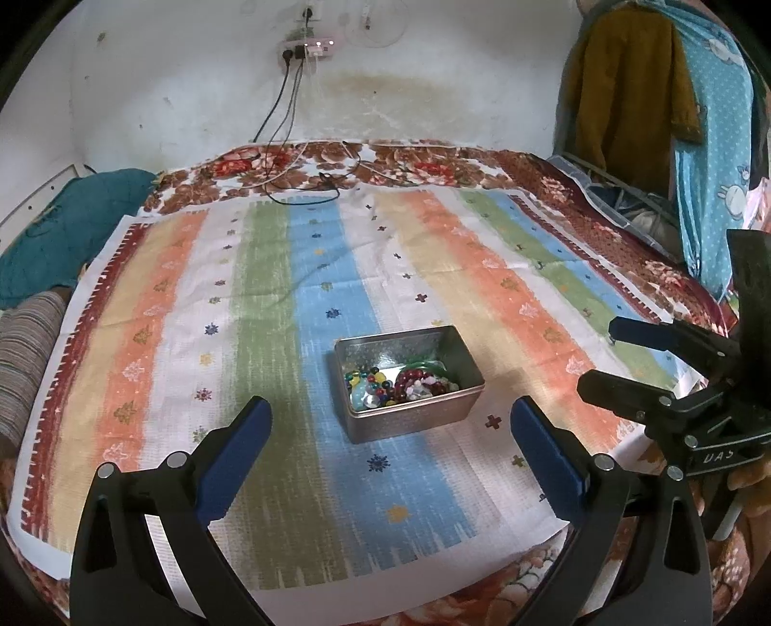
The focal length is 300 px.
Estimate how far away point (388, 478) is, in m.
0.265
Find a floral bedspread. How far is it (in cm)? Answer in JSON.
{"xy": [485, 166], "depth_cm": 99.1}
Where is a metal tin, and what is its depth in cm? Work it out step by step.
Location: (443, 344)
Endpoints: (399, 331), (418, 430)
Span in pixels = √((418 - 399)² + (430 - 331)²) = 101 px
True span ≈ 11.2 cm
Distance = focal length × true span / span in pixels = 300 × 11.2 / 101 = 33.3 cm
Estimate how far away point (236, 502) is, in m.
0.219
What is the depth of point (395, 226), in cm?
64.1
